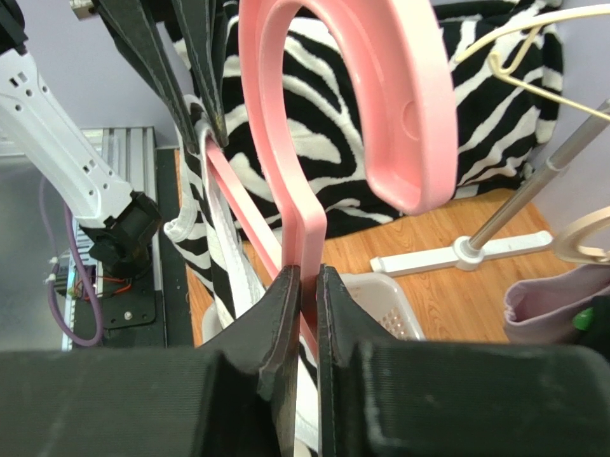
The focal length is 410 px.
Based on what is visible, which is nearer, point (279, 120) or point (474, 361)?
point (474, 361)

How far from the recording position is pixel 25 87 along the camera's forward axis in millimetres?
392

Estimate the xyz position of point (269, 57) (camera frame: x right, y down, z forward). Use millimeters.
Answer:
(-10, -48, 114)

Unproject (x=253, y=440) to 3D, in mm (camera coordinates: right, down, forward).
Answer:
(-7, 27, 53)

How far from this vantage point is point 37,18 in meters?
0.622

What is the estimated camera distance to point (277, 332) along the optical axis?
8.5 cm

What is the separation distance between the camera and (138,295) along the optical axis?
589 mm

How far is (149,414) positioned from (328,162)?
635 mm

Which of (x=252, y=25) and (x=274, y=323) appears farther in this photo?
(x=252, y=25)

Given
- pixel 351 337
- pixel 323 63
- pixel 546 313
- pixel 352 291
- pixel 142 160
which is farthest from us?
pixel 142 160

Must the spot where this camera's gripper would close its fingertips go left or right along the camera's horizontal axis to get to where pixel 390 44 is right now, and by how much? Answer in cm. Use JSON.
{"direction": "right", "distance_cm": 1.7}

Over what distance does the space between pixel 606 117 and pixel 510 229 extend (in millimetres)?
389

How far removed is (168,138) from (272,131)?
747mm

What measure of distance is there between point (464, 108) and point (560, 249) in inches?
18.38

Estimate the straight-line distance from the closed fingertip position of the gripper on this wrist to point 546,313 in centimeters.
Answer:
30.5

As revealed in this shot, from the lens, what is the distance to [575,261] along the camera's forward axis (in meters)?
0.294

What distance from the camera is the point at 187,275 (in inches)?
25.09

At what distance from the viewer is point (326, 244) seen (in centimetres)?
70.7

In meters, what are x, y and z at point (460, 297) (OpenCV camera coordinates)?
(0.262, 0.115, 0.685)

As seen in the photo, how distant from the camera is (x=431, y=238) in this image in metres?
0.750

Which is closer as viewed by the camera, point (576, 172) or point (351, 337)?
point (351, 337)

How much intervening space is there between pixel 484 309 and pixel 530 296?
0.307 m

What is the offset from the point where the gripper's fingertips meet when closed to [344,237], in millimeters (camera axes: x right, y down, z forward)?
(70, -2, 571)

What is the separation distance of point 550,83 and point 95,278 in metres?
0.848

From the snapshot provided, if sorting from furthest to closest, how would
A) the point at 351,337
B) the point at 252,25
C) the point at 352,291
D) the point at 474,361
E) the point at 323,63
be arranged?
the point at 323,63 > the point at 352,291 > the point at 252,25 > the point at 351,337 > the point at 474,361

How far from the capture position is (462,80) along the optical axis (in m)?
0.676

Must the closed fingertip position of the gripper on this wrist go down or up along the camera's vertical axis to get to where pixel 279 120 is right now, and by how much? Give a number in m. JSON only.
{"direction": "up", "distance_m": 0.050}
